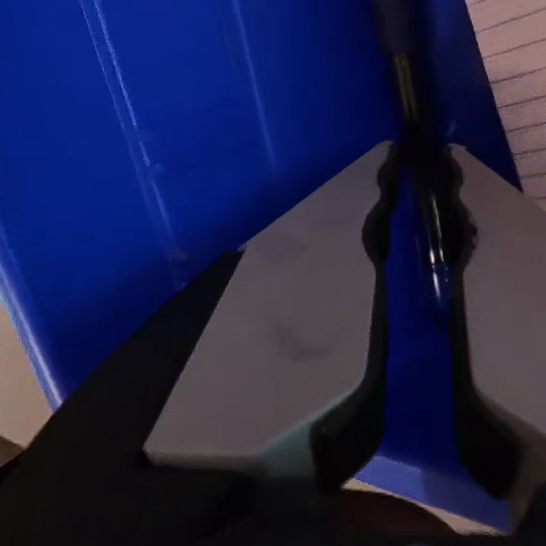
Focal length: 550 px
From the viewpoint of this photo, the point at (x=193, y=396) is 0.079 m away.
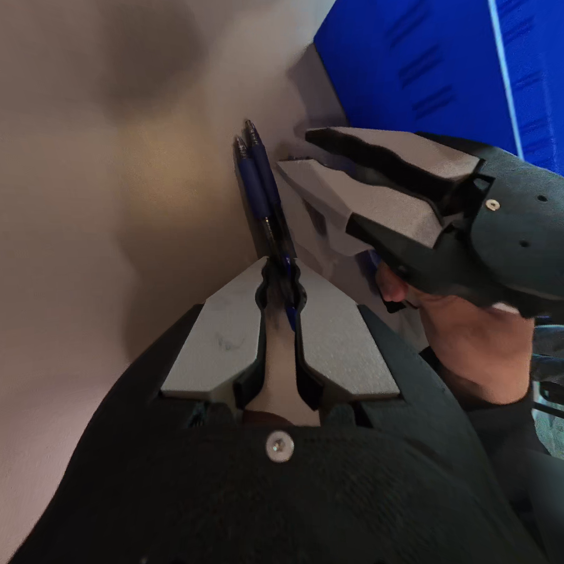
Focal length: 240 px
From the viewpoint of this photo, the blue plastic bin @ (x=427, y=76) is 0.148 m away.
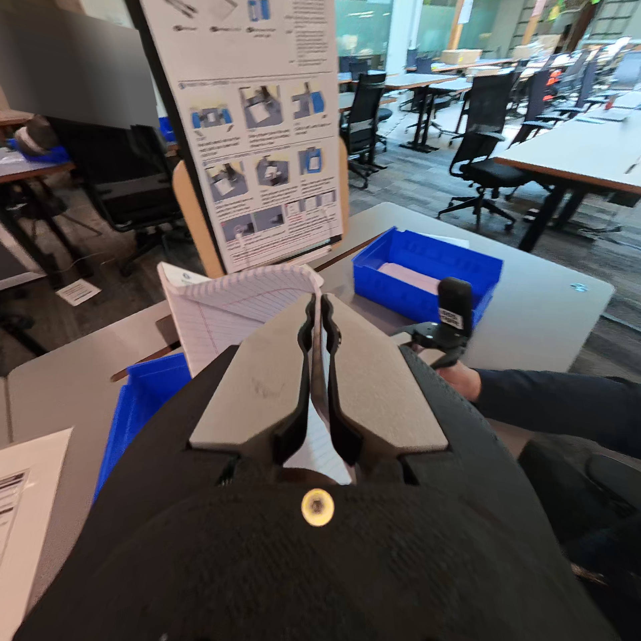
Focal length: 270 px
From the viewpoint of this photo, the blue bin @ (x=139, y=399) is 0.427 m away.
